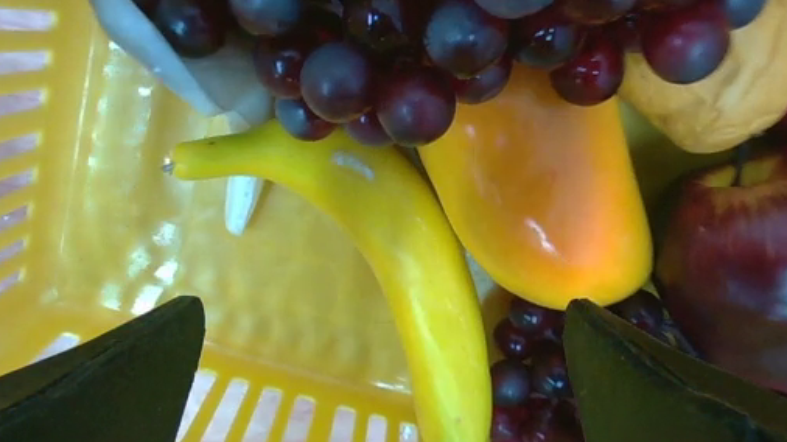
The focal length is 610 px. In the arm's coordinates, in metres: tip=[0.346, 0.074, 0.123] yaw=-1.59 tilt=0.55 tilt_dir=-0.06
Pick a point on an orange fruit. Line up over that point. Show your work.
Orange fruit: at (545, 185)
Where the gripper would land: (383, 234)
Error right in the picture ≈ 0.050 m
Error up in the picture ≈ 0.023 m
Picture right, in the arm's axes = (cos(yaw), sin(yaw)) = (cos(-1.59), sin(-1.59)) = (-0.019, -1.000)
Picture up, in the arm's axes = (-sin(yaw), cos(yaw)) = (1.000, -0.019)
Move = error right × picture right + error up × picture up = 0.050 × (-0.019, -1.000) + 0.023 × (1.000, -0.019) = (0.022, -0.050) m
New position = tip + move = (0.346, 0.074) + (0.022, -0.050) = (0.368, 0.024) m
Length of the move = √(0.022² + (-0.050)²) = 0.055 m
Already lined up (within 0.02 m)? 0.055 ≥ 0.02, so no
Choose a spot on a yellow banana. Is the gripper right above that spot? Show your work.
Yellow banana: at (412, 287)
Where the gripper would land: (383, 234)
Error right in the picture ≈ 0.010 m
Error up in the picture ≈ -0.019 m
Picture right, in the arm's axes = (cos(yaw), sin(yaw)) = (cos(-1.59), sin(-1.59)) = (-0.019, -1.000)
Picture up, in the arm's axes = (-sin(yaw), cos(yaw)) = (1.000, -0.019)
Move = error right × picture right + error up × picture up = 0.010 × (-0.019, -1.000) + (-0.019) × (1.000, -0.019) = (-0.019, -0.010) m
New position = tip + move = (0.346, 0.074) + (-0.019, -0.010) = (0.327, 0.064) m
Length of the move = √((-0.019)² + (-0.010)²) = 0.021 m
Lined up (within 0.02 m)? 0.021 ≥ 0.02, so no
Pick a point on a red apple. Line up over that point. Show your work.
Red apple: at (786, 256)
Where the gripper would land: (383, 234)
Error right in the picture ≈ 0.121 m
Error up in the picture ≈ 0.004 m
Picture right, in the arm's axes = (cos(yaw), sin(yaw)) = (cos(-1.59), sin(-1.59)) = (-0.019, -1.000)
Picture up, in the arm's axes = (-sin(yaw), cos(yaw)) = (1.000, -0.019)
Move = error right × picture right + error up × picture up = 0.121 × (-0.019, -1.000) + 0.004 × (1.000, -0.019) = (0.002, -0.121) m
New position = tip + move = (0.346, 0.074) + (0.002, -0.121) = (0.348, -0.047) m
Length of the move = √(0.002² + (-0.121)²) = 0.121 m
Already lined up (within 0.02 m)? 0.121 ≥ 0.02, so no
